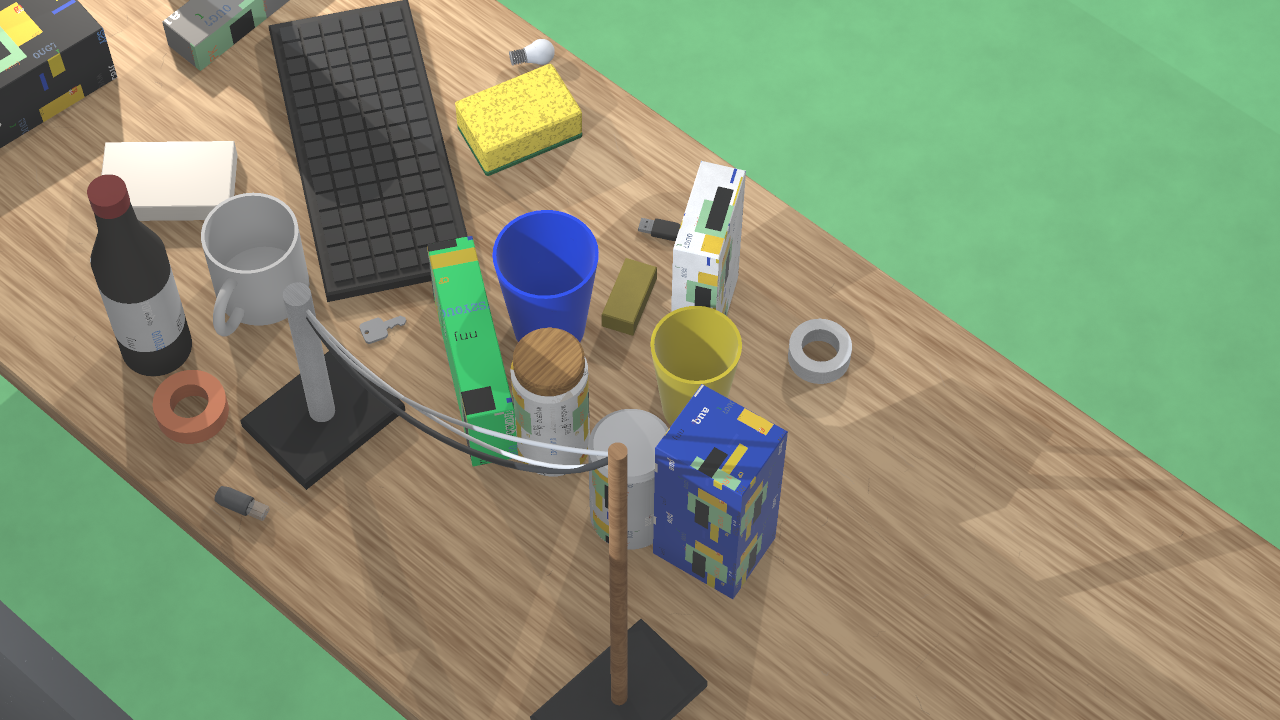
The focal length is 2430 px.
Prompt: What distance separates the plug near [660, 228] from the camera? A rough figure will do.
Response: 2.1 meters

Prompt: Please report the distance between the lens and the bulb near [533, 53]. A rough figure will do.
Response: 2.2 meters

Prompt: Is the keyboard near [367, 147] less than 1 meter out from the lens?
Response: no

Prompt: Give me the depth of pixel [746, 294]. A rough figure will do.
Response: 2.1 meters

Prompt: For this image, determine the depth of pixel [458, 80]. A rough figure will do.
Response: 2.2 meters

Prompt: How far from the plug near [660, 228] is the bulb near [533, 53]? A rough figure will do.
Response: 0.2 meters

